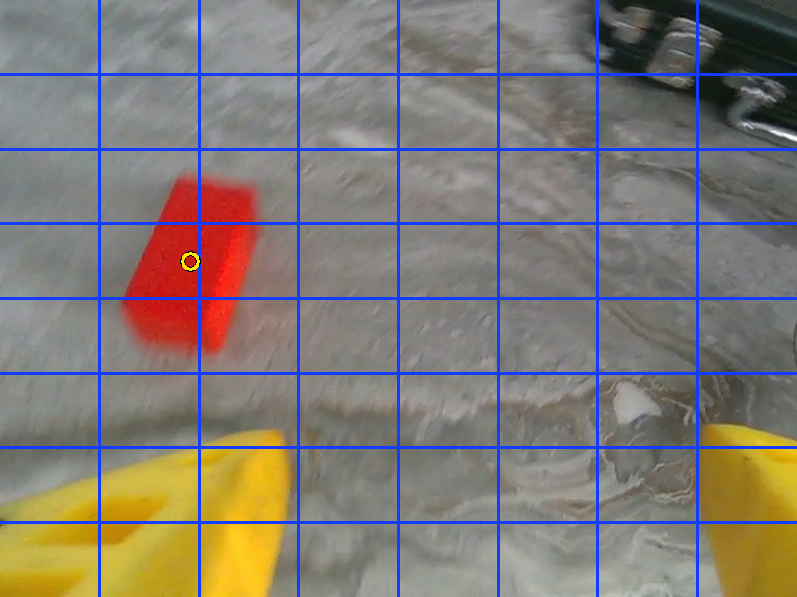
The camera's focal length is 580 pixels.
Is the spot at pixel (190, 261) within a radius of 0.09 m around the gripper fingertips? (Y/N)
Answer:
N
